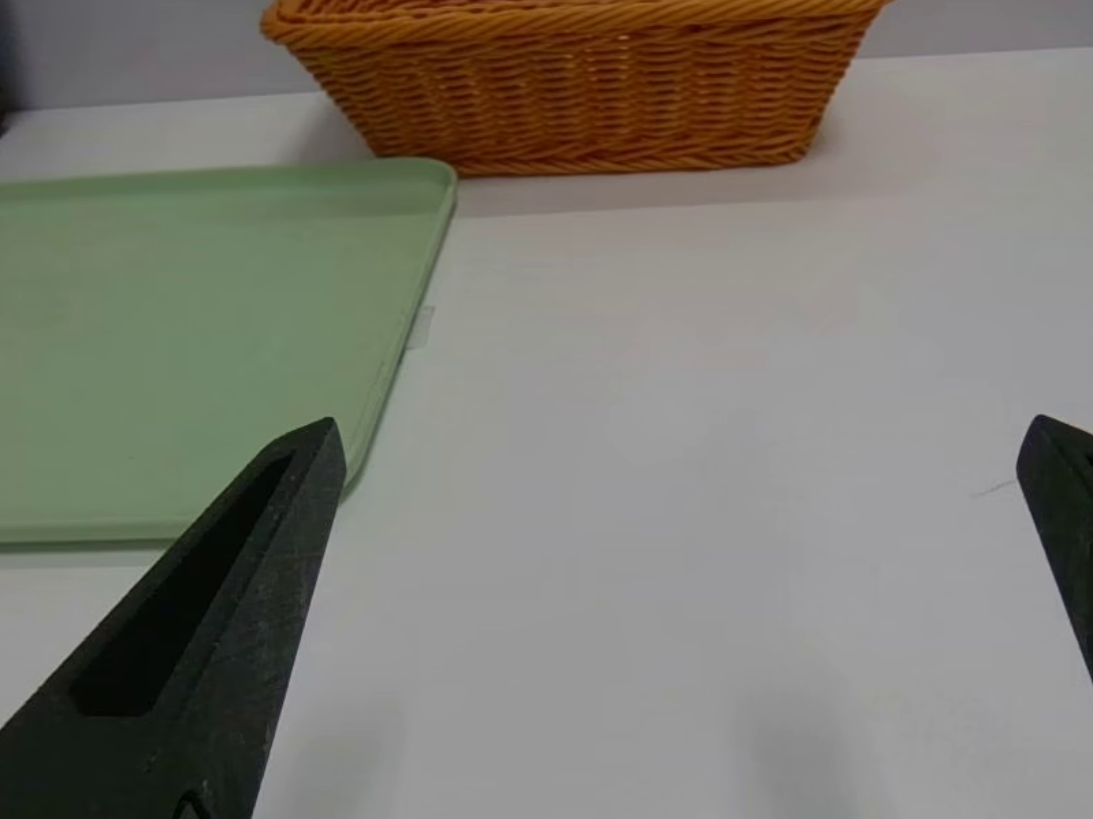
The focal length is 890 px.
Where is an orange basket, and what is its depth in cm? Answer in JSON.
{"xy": [506, 79], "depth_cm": 41.2}
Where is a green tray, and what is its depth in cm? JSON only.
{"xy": [21, 353], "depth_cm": 35.8}
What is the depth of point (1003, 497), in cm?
26.6
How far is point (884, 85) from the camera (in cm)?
53.2
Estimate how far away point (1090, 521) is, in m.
0.101
